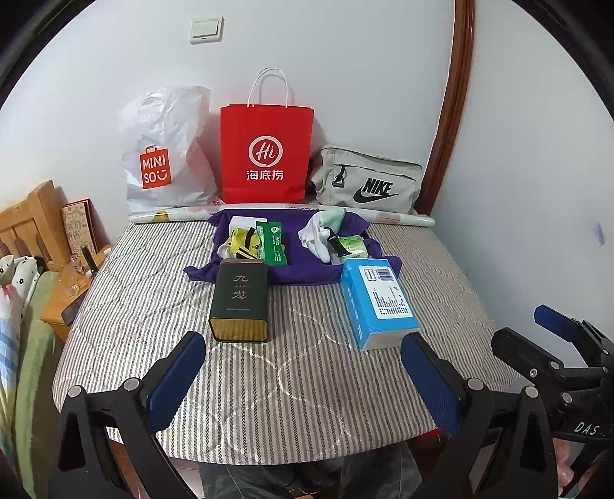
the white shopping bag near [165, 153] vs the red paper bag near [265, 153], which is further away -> The red paper bag
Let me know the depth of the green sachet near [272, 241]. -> 45.8 cm
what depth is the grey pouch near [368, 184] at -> 60.7 cm
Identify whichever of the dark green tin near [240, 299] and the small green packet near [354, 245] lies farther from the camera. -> The small green packet
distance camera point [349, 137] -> 65.5 cm
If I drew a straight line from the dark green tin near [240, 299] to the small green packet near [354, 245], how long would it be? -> 27.6 cm
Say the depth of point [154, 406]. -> 5.8 cm
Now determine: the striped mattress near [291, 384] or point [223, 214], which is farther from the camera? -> Point [223, 214]
